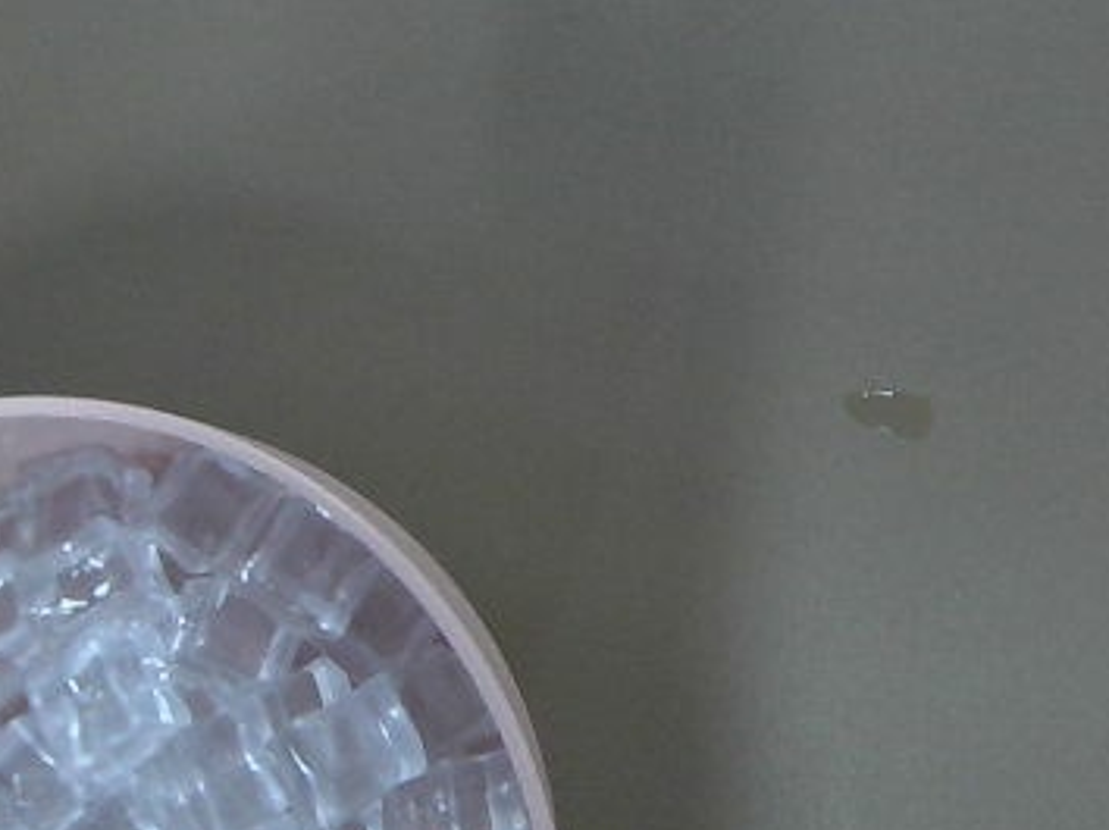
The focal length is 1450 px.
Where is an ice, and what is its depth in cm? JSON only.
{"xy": [211, 502], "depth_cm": 30.9}
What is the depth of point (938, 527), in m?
0.358
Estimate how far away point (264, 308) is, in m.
0.372
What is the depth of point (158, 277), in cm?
37.5
